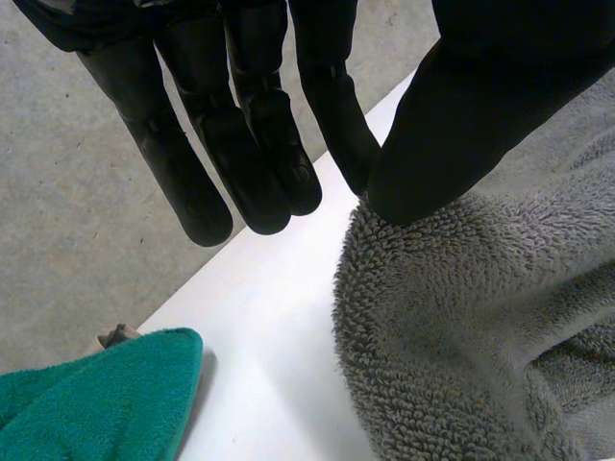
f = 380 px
Find the distance between point <165, 367> and the camera. (Unit: inches)
Answer: Looks like 12.6 inches.
Figure out whether point <398, 72> or point <90, 415> is nearer the camera.
Answer: That's point <90, 415>.
Please tell me the depth of point <215, 412> as seen from the camera. (Unit: inches)
Answer: Around 12.4 inches.
